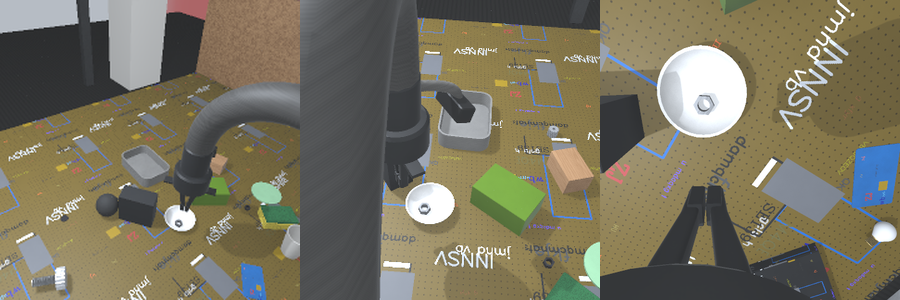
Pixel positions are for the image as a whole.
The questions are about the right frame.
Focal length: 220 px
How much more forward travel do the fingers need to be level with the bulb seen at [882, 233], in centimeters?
10.4

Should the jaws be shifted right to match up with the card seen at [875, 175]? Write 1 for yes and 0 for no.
1

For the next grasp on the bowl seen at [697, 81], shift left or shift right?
left

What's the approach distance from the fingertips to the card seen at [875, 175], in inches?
4.8

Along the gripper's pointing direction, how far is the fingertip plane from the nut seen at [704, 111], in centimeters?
11.1

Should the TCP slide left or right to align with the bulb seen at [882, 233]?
right

